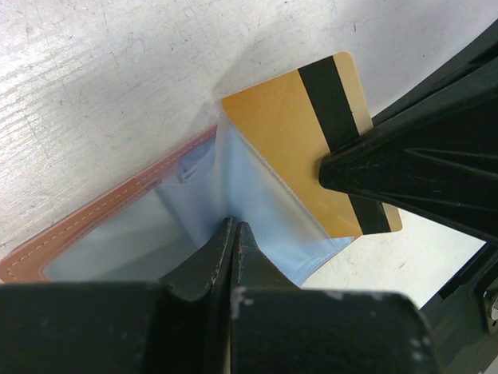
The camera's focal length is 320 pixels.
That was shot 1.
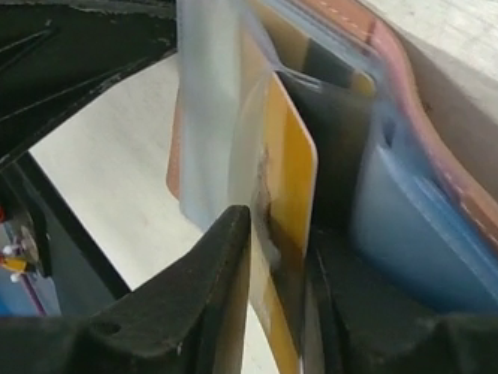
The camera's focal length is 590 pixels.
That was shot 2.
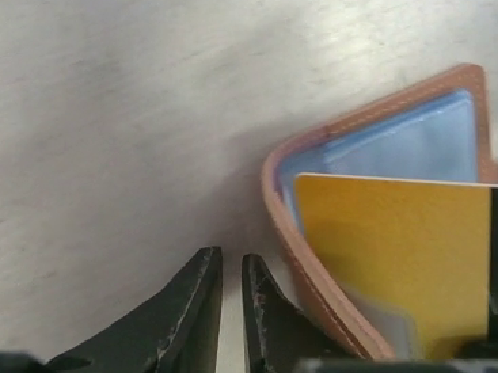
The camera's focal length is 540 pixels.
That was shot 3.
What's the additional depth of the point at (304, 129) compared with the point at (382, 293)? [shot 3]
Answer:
4.6 centimeters.
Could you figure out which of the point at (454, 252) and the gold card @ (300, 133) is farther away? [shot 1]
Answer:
I'd go with the point at (454, 252).
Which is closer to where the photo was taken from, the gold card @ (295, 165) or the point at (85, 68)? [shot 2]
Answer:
The gold card @ (295, 165) is the nearer one.
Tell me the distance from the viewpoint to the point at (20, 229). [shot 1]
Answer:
About 11.6 centimeters.
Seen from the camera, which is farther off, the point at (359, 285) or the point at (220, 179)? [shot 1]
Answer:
The farther one is the point at (359, 285).
